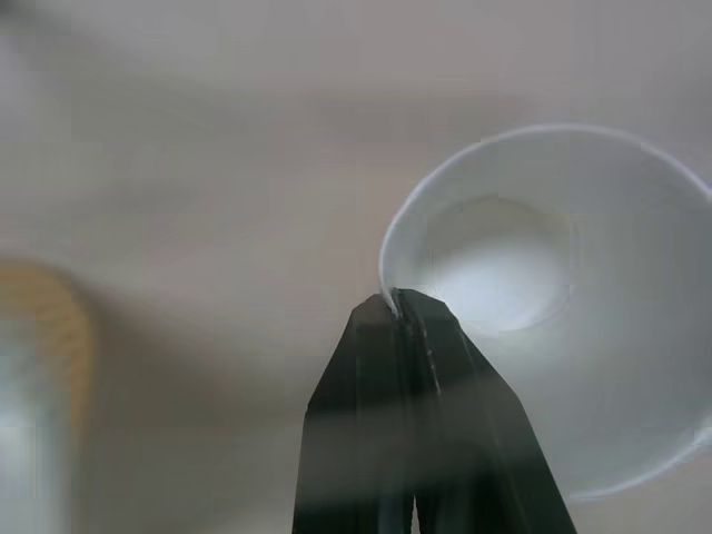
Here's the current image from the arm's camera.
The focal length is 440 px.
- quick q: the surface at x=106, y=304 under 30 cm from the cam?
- Yes.
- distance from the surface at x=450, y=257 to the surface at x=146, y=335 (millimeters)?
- 104 mm.
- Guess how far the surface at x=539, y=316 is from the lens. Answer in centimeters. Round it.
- 13 cm.
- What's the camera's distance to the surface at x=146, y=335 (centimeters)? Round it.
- 15 cm.
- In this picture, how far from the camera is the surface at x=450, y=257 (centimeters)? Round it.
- 13 cm.
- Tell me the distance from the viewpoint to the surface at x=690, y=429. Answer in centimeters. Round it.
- 8 cm.
